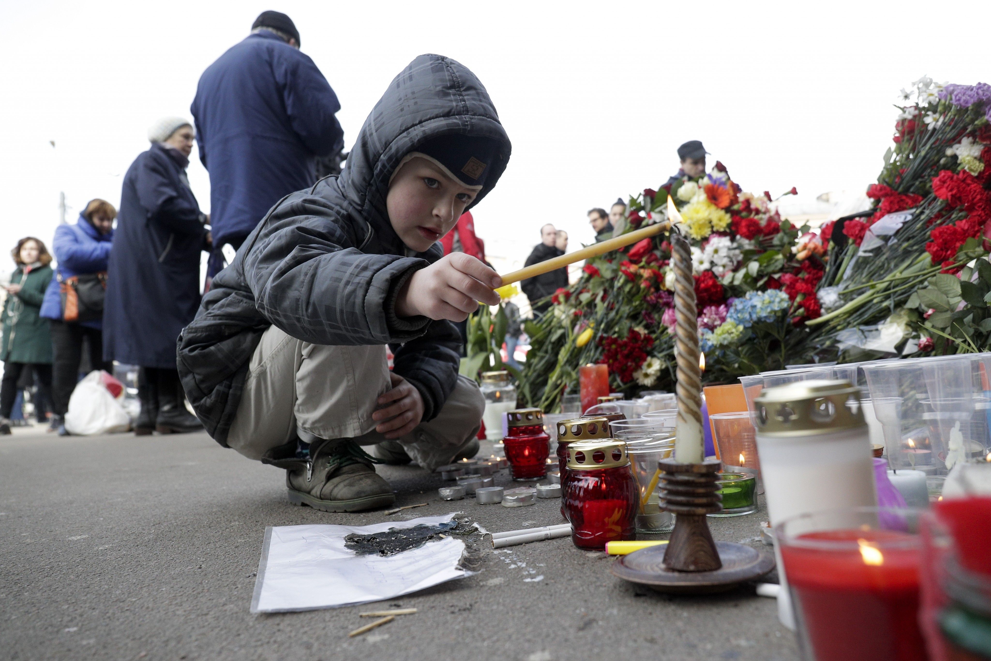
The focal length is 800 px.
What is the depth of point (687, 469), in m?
0.563
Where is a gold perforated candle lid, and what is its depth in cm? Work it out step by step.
Position in the image: (809, 408)
Opposite edges: (757, 412), (860, 404)
Size in the image = sqrt((860 - 757)^2 + (412 - 404)^2) = 103 px
Real size: about 6.1 cm
Depth = focal length * real size / size in the image = 800 * 6.1 / 103 = 47.4 cm
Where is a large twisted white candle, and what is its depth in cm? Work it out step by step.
Position in the image: (686, 350)
Opposite edges: (668, 197), (692, 463)
Size in the image = sqrt((692 - 668)^2 + (463 - 197)^2) = 267 px
Real size: about 18.9 cm
Depth = focal length * real size / size in the image = 800 * 18.9 / 267 = 56.6 cm
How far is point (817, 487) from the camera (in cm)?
48.1
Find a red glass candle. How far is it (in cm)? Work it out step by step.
Position in the image: (600, 494)
Opposite edges: (596, 440), (602, 548)
Size in the image = sqrt((602 - 596)^2 + (548 - 440)^2) = 108 px
Real size: about 9.9 cm
Depth = focal length * real size / size in the image = 800 * 9.9 / 108 = 73.3 cm
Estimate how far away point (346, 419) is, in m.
1.057
